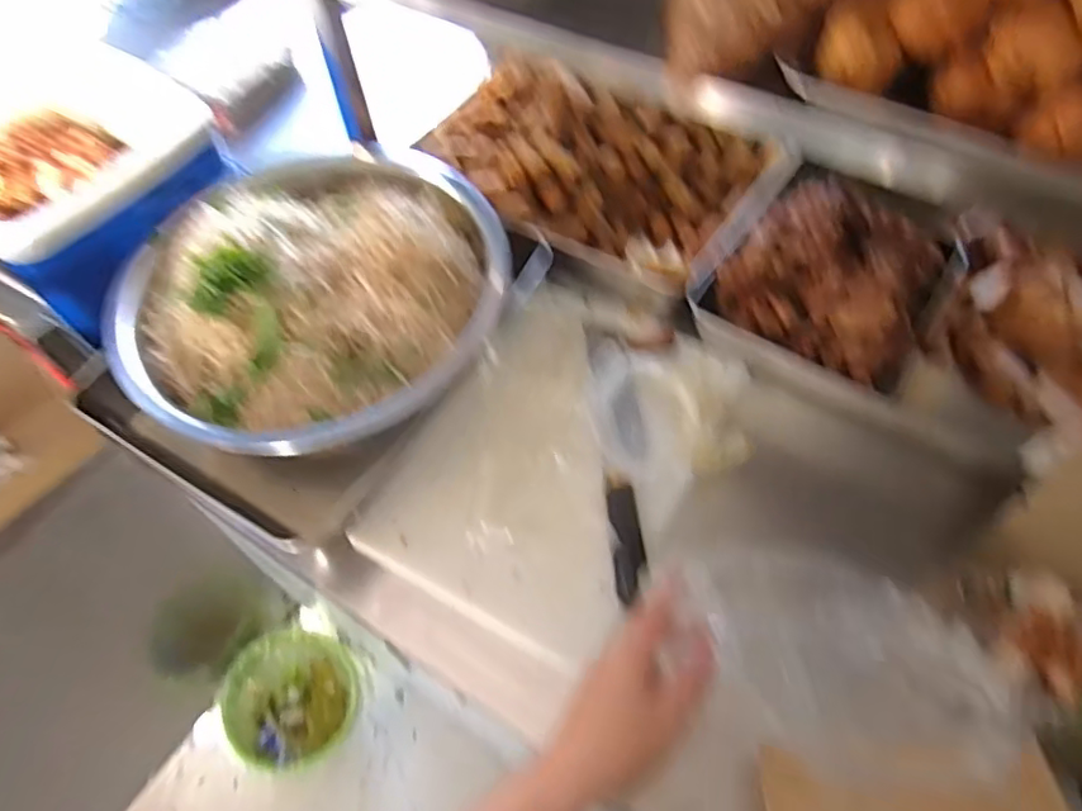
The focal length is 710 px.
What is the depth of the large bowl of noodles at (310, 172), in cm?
66.7
